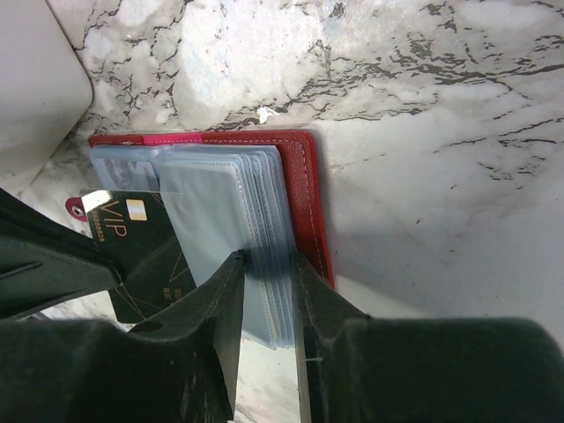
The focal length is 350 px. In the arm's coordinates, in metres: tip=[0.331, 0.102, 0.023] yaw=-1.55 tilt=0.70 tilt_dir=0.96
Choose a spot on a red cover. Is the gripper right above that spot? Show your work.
Red cover: at (294, 144)
Going straight down, the gripper lands at: (271, 259)
Gap right in the picture: about 0.008 m
Gap up in the picture: about 0.050 m
Picture right, in the arm's axes = (cos(yaw), sin(yaw)) = (cos(-1.55), sin(-1.55)) = (0.021, -1.000)
Picture up, in the arm's axes = (-sin(yaw), cos(yaw)) = (1.000, 0.021)
Move = gap right * picture right + gap up * picture up = 0.008 * (0.021, -1.000) + 0.050 * (1.000, 0.021) = (0.050, -0.007) m
Target = tip + move = (0.331, 0.102) + (0.050, -0.007) = (0.381, 0.095) m
Distance to move = sqrt(0.050^2 + (-0.007)^2) = 0.050 m
Lined up (within 0.02 m)? 0.050 >= 0.02, so no
